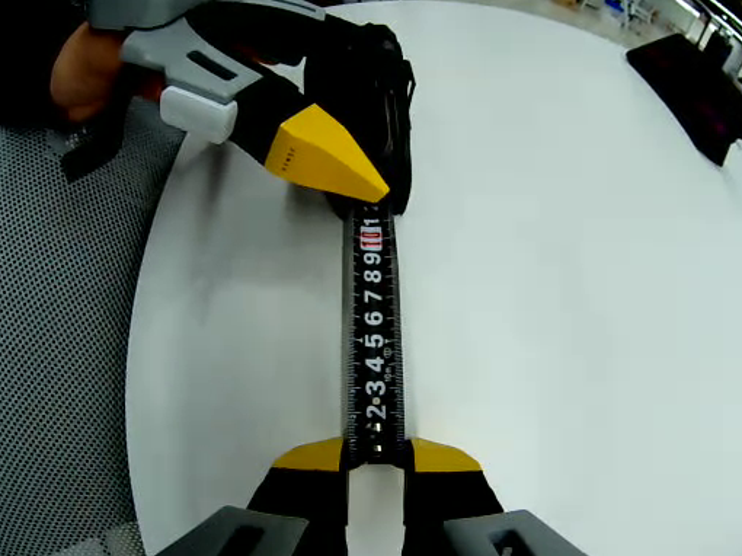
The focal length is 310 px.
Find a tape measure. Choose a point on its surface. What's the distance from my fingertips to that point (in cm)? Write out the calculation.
Where the fingertips would meet: at (385, 426), depth ≈ 12.5 cm
Tape measure: at (376, 431), depth ≈ 10.9 cm
Ahead = object depth − fingertip depth = 10.9 − 12.5 = -1.6 cm
Right of the fingertips ≈ -0.4 cm
Down from the fingertips ≈ -0.6 cm
Straight-line distance = √(ahead² + right² + down²) = √((-1.6)² + (-0.4)² + (-0.6)²) = 1.8 cm
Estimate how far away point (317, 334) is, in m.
0.145
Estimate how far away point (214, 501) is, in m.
0.116
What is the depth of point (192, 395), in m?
0.136
